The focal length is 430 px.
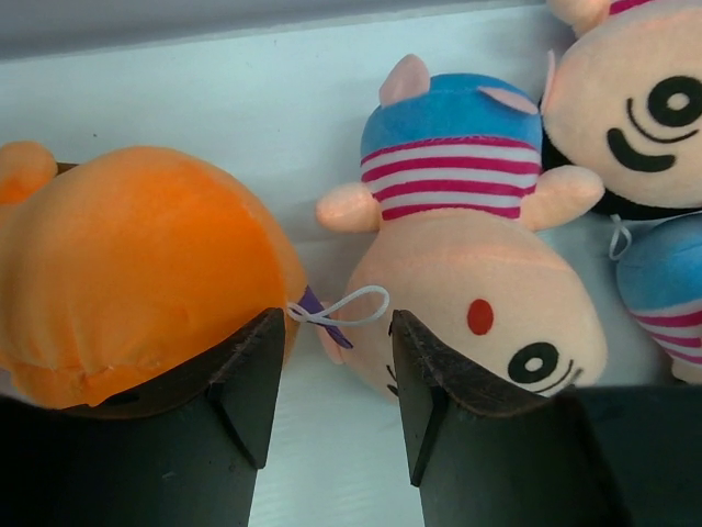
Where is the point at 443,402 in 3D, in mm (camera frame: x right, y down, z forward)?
(15, 23, 73)

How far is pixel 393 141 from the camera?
0.201 meters

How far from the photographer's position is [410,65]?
0.200m

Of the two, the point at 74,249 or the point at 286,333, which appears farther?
the point at 286,333

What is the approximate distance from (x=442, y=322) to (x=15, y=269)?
148 mm

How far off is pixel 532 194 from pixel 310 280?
0.129 meters

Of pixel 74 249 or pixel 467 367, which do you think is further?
pixel 74 249

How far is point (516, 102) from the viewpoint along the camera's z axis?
18.9cm

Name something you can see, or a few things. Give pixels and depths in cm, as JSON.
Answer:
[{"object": "round orange toy", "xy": [131, 264], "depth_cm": 13.5}]

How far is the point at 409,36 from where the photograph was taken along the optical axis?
0.867ft

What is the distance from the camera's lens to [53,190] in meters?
0.142

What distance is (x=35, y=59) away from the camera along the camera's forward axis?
0.827 ft

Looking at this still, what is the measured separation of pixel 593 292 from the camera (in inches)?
10.37

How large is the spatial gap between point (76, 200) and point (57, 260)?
0.80 inches

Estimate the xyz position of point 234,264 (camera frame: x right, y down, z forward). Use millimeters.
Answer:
(-41, -2, 148)

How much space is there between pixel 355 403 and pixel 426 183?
0.447 ft

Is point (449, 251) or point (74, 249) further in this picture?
point (449, 251)

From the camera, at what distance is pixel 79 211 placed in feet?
0.445
